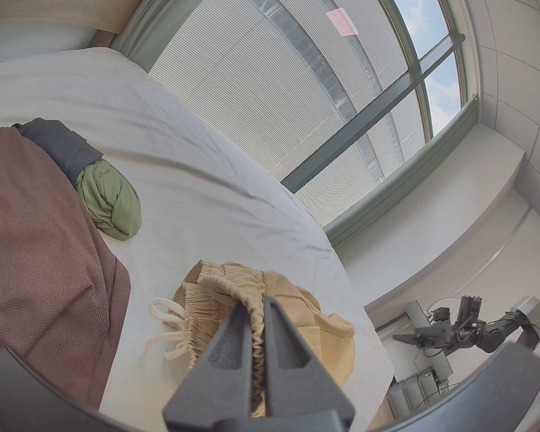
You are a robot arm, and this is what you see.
What's the depth to the spot at pixel (142, 99)?
=> 0.49 m.
Tell me how far it is between the spot at pixel (359, 75) and the spot at pixel (355, 232).
=> 1.59 m.
Under 3 m from the camera, the spot at pixel (355, 232)? (yes/no)
=> Yes.
Pick the nearer of the spot at pixel (260, 143) and the spot at pixel (361, 295).
=> The spot at pixel (260, 143).
Checking: how far is the spot at pixel (260, 143) from the spot at pixel (142, 99)?
=> 0.91 m.
I'd like the distance from the camera to the spot at pixel (165, 59).
=> 0.71 m.
Okay, the spot at pixel (359, 75) versus the spot at pixel (375, 152): which one's closer to the camera?
=> The spot at pixel (359, 75).
